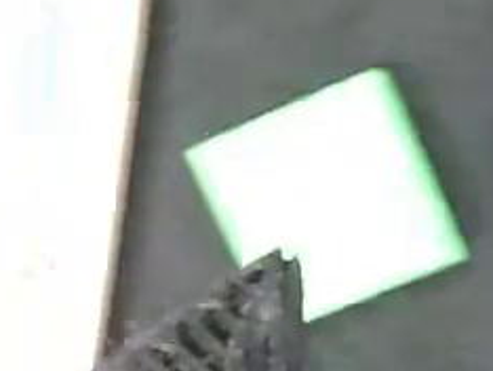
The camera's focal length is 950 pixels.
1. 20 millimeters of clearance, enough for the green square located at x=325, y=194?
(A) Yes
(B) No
B
